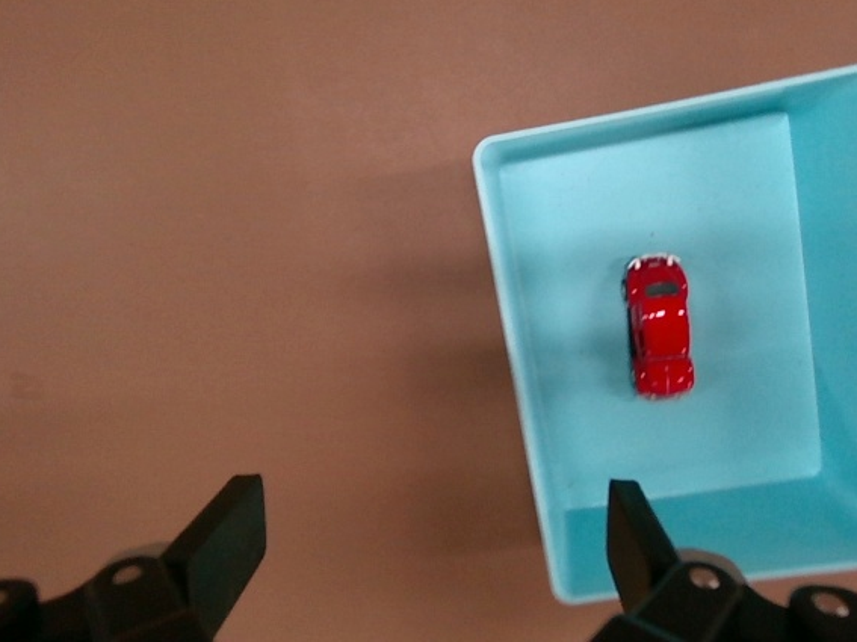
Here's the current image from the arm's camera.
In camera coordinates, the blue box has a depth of 35.7 cm.
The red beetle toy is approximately 4.3 cm in width.
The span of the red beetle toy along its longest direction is 10.8 cm.
